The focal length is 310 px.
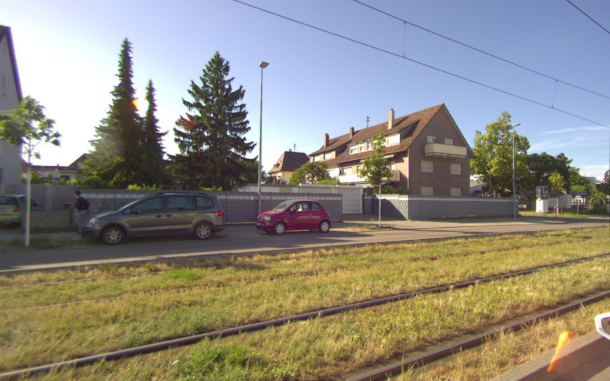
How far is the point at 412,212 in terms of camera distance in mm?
23958

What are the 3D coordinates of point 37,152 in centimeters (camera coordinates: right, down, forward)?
(-854, -122, 989)

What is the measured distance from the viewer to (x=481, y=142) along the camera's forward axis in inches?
1927

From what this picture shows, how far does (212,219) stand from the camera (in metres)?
12.0

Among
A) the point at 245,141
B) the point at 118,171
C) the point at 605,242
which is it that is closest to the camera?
the point at 605,242

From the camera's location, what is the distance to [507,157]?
47.3 meters

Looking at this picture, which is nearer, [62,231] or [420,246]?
[420,246]

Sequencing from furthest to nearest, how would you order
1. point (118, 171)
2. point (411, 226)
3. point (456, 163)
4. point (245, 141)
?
point (245, 141) → point (456, 163) → point (118, 171) → point (411, 226)

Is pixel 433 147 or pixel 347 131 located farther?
pixel 347 131

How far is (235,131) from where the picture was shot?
38022 millimetres

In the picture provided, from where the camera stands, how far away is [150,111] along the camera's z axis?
2601cm

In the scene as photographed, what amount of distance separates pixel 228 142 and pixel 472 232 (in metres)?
32.5

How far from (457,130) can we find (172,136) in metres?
32.4

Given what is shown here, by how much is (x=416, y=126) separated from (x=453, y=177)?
24.6ft

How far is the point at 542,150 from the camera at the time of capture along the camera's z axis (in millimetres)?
49649

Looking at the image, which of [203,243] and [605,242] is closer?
[203,243]

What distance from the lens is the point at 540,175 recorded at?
157 ft

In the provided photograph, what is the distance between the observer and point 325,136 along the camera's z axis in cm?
5330

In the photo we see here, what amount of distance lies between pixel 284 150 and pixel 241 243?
59.8 meters

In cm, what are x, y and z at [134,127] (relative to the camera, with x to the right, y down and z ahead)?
(-1380, -500, 2503)

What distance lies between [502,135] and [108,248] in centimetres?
5139

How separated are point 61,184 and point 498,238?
72.6ft

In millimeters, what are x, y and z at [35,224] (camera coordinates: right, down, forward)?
(-10863, 1211, 12476)
